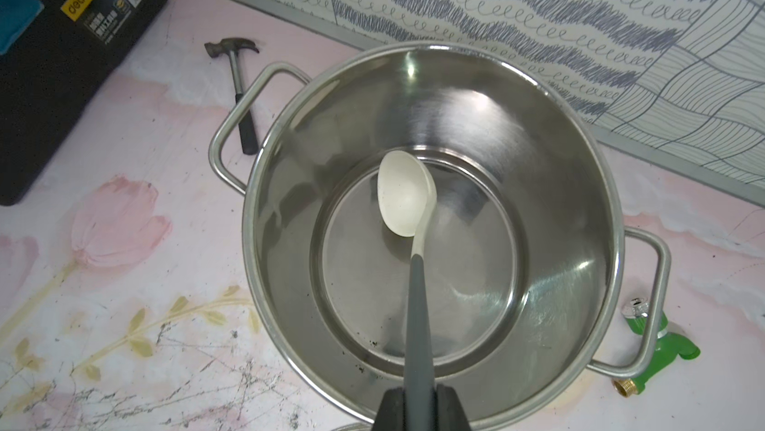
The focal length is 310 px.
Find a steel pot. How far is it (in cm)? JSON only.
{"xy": [525, 239], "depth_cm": 37.0}
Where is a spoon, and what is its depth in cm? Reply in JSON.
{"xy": [406, 186], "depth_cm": 29.3}
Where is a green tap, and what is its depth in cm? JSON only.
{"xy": [672, 344], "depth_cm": 34.6}
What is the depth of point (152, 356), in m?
0.332
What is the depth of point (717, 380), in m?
0.361
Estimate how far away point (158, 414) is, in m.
0.319
